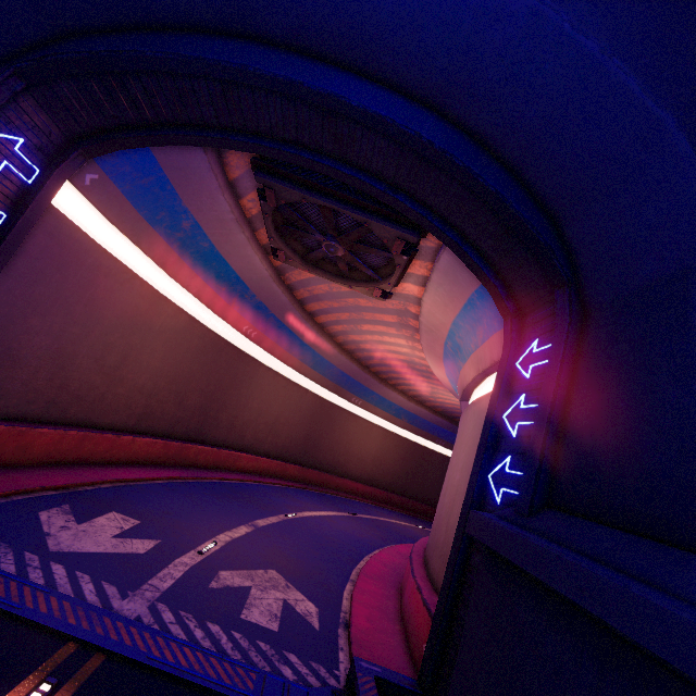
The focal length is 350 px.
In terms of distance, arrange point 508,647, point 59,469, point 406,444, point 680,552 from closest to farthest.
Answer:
point 680,552 → point 508,647 → point 59,469 → point 406,444

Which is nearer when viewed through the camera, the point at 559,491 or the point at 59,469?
the point at 559,491

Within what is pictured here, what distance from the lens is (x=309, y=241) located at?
1452 cm

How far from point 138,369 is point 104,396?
69.7 inches

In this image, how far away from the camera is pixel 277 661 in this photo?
7.03 metres

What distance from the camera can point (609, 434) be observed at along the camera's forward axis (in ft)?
17.5

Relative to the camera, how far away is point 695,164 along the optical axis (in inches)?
193

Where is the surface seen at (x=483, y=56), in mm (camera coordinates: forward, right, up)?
(6449, 2509, 5411)

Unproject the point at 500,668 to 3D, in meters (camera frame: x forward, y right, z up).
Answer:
(5.10, 2.24, -4.70)

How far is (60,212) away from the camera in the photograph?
1025 cm

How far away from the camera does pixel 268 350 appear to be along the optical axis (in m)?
24.9

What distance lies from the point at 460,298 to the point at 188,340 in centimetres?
1391

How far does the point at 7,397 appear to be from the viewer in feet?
35.4

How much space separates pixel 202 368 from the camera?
65.8 ft

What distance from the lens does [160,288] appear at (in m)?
16.1

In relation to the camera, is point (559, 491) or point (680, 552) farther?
point (559, 491)

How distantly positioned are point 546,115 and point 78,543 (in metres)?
13.8

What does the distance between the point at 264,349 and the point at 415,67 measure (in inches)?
776

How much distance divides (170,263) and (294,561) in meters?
12.9

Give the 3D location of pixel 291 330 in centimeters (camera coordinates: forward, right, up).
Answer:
(2448, -394, 126)

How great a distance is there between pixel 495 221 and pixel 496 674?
28.4 feet

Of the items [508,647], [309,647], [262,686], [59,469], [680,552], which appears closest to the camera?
[680,552]

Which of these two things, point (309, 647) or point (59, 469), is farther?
point (59, 469)
